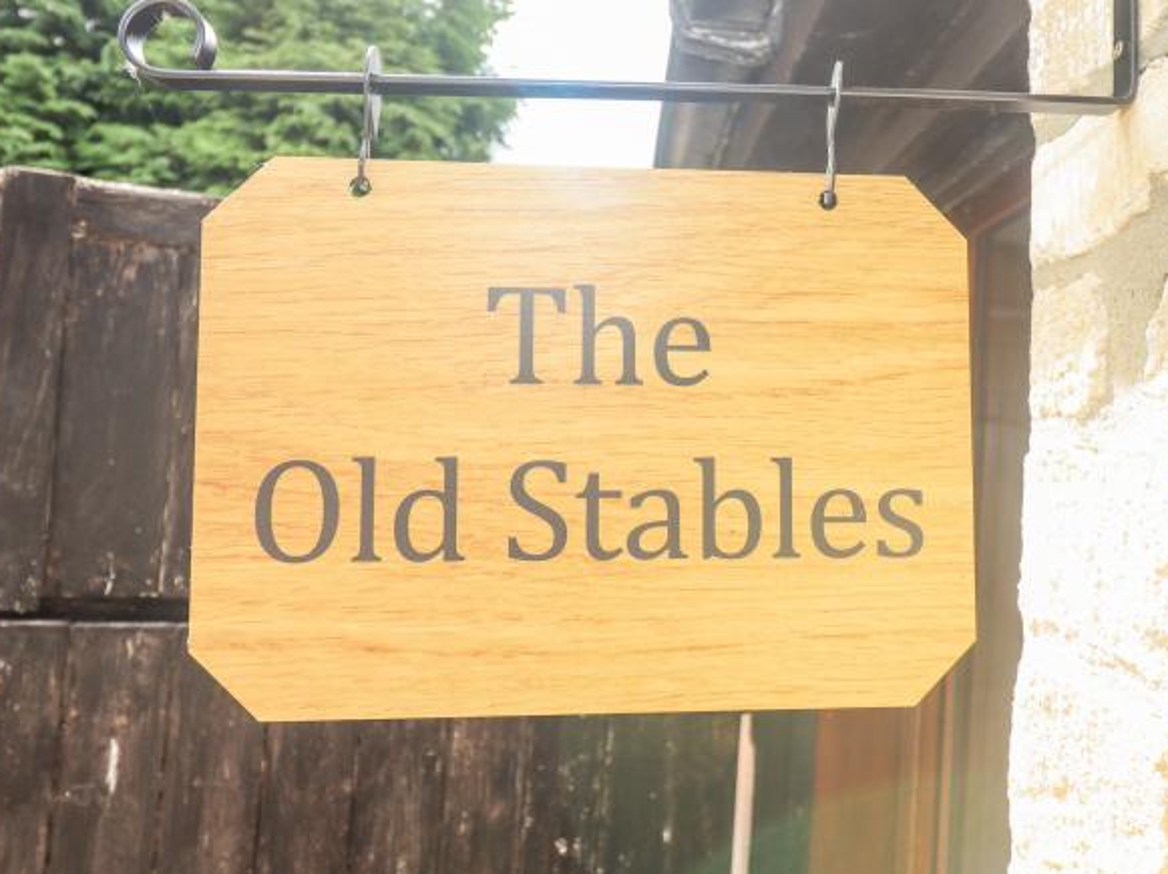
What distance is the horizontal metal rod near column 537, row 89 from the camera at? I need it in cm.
Around 70.0 cm.
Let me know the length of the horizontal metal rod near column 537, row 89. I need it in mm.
It comes to about 530 mm.
